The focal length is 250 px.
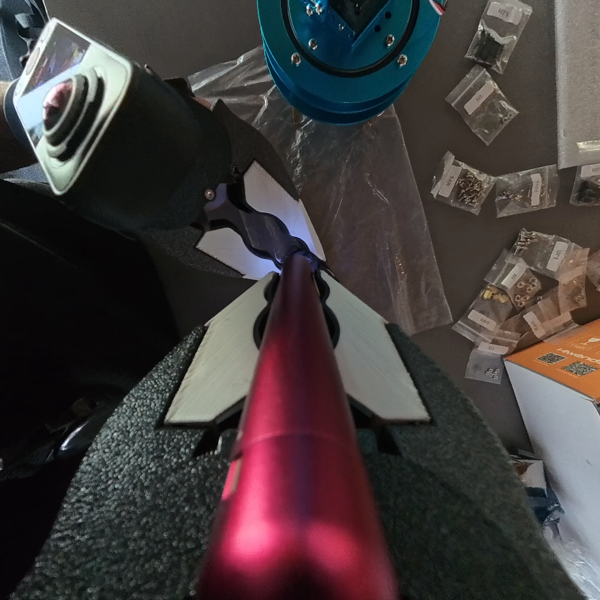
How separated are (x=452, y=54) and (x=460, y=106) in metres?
0.046

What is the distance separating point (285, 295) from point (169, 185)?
53 millimetres

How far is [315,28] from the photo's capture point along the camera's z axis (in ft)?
0.543

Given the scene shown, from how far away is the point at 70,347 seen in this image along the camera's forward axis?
183mm

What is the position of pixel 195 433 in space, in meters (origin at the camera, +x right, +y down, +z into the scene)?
(-0.025, 0.032, 0.060)

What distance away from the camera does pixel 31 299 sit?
16.8cm

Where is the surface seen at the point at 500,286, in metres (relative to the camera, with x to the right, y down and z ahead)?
(0.203, -0.013, 0.255)

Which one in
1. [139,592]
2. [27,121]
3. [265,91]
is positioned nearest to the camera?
[139,592]

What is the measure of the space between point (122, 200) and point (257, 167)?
10.9 centimetres

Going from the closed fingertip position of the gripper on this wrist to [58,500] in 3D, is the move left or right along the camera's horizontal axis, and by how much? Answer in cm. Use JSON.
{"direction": "left", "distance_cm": 15.7}

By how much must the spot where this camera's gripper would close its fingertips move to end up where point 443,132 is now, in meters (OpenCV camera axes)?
(0.140, -0.148, 0.092)

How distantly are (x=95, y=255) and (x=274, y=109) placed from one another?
8.32 inches

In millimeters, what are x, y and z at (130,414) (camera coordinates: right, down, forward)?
(-43, 29, 64)

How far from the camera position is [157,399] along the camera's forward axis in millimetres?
68

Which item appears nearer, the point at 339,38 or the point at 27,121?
the point at 27,121

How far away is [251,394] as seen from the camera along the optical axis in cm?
6.0

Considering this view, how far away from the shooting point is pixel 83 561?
0.039 m

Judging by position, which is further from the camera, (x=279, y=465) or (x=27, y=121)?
(x=27, y=121)

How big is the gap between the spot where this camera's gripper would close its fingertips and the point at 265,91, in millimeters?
203

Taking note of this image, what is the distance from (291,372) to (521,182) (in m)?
0.320

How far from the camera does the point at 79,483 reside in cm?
5.2

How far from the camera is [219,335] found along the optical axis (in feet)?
0.293

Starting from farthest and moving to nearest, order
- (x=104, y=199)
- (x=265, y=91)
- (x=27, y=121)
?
(x=265, y=91), (x=27, y=121), (x=104, y=199)

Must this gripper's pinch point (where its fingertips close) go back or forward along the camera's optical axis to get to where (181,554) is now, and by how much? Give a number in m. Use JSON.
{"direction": "back", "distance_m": 0.112}

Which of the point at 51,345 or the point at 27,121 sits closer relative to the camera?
the point at 27,121

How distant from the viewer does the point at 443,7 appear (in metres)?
0.159

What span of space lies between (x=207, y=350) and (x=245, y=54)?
288 mm
